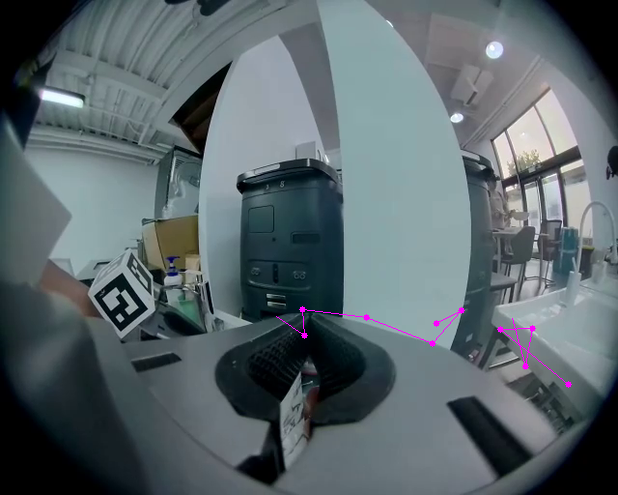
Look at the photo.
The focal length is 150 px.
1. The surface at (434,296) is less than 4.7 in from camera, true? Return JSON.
{"result": false}
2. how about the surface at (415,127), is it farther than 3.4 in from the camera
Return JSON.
{"result": true}
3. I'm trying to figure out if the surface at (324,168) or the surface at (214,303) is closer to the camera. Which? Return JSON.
{"result": "surface at (324,168)"}
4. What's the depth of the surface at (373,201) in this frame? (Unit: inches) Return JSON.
{"result_in": 8.4}
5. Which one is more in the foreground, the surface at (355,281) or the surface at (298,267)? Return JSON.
{"result": "surface at (355,281)"}
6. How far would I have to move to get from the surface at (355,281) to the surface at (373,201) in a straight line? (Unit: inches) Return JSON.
{"result_in": 5.2}
